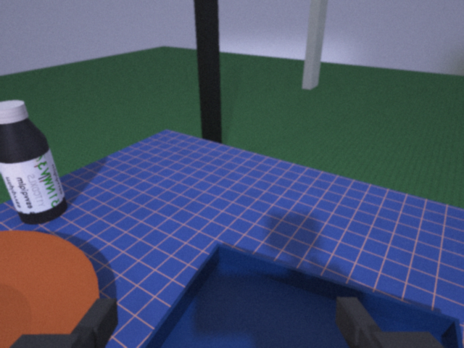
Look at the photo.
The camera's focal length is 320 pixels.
Question: How far ahead of the fingertips, in the direction they point, is the bottle at (28, 167)?
a) 362 millimeters b) 212 millimeters
Answer: b

Question: how far is the spot at pixel (457, 325) off the gripper centerline, left or right?
a) 152 millimeters to the right b) 152 millimeters to the left
Answer: a

Question: Find the gripper displacement, left-right and up-down in the camera view, that aligns it with the bottle at (28, 167).
a) 194 millimeters to the right, then 24 millimeters down b) 194 millimeters to the left, then 24 millimeters up c) 194 millimeters to the left, then 24 millimeters down d) 194 millimeters to the right, then 24 millimeters up
Answer: b

Question: Should the jaws be shifted right to match up with the spot at pixel (46, 165)?
a) No b) Yes
Answer: a

